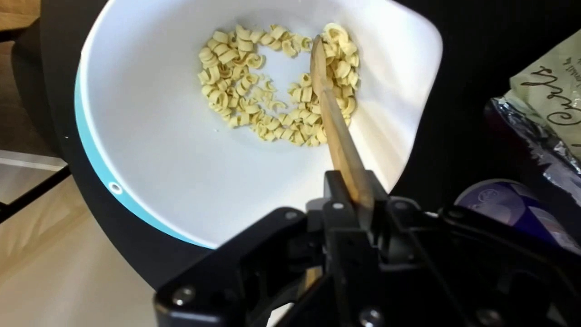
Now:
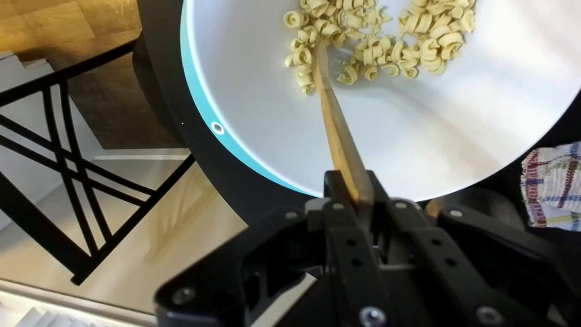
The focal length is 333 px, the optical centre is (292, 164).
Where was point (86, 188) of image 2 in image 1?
out of view
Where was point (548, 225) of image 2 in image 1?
hidden
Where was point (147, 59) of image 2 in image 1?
[33, 55]
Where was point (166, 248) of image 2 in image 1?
[6, 275]
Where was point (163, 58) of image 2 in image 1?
[58, 65]
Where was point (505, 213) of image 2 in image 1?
hidden
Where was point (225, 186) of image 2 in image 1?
[104, 212]
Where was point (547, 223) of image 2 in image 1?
hidden
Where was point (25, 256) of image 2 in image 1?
out of view
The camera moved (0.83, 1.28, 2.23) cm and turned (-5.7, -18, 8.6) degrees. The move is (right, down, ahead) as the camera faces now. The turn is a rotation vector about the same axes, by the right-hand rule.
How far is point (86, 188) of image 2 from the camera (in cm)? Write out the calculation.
In image 1: out of view, so can't triangulate
Depth ≈ 88.7 cm
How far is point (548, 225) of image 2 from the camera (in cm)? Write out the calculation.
In image 1: hidden, so can't triangulate
Depth ≈ 44.9 cm
